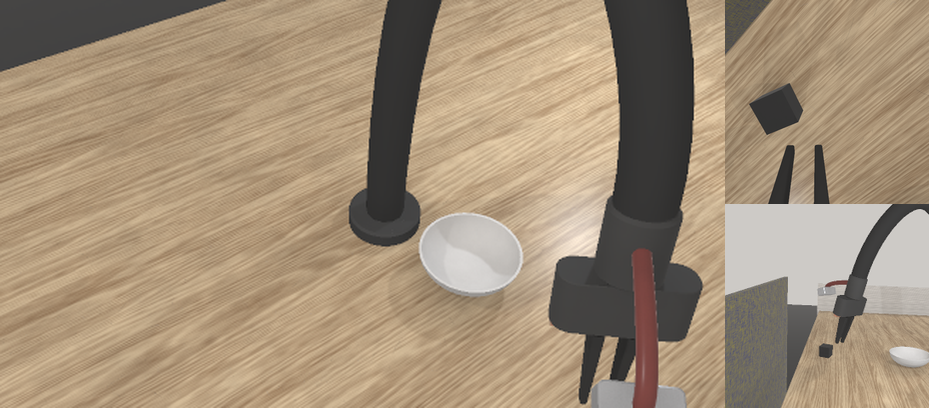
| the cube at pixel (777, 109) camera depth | 15 centimeters. |
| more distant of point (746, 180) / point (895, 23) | Point (746, 180). |
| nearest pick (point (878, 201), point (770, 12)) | Point (770, 12). |
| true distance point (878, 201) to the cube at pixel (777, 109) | 17 centimeters. |
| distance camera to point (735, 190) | 22 centimeters. |
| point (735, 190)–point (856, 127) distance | 17 centimeters. |
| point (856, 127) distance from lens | 19 centimeters. |
